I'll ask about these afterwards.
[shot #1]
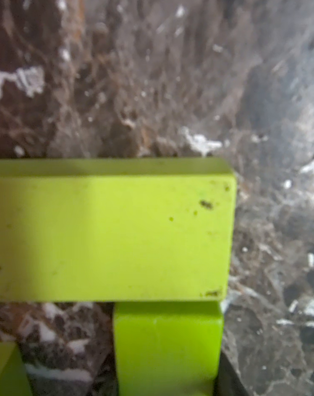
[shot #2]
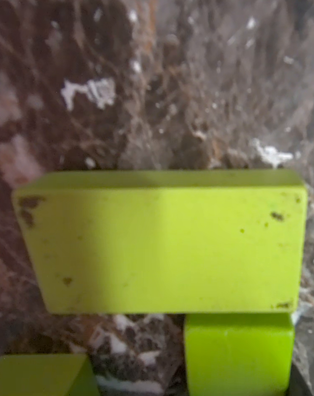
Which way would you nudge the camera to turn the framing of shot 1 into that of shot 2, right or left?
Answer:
left
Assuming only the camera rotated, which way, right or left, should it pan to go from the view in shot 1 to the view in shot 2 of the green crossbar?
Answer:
left
